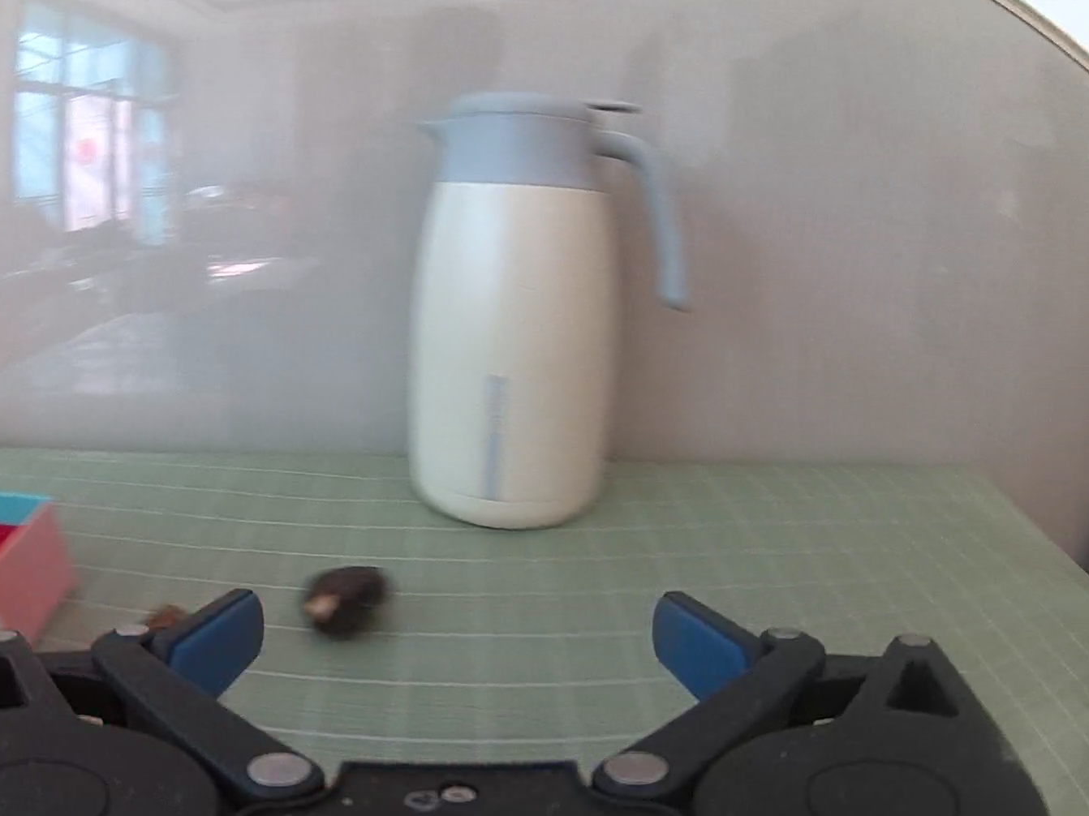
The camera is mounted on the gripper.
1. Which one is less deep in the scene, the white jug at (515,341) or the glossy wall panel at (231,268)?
In the comparison between the white jug at (515,341) and the glossy wall panel at (231,268), the closer to the camera is the white jug.
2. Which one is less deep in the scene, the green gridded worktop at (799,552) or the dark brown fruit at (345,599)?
In the comparison between the green gridded worktop at (799,552) and the dark brown fruit at (345,599), the closer to the camera is the dark brown fruit.
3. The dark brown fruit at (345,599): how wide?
The width of the dark brown fruit at (345,599) is 3.8 centimetres.
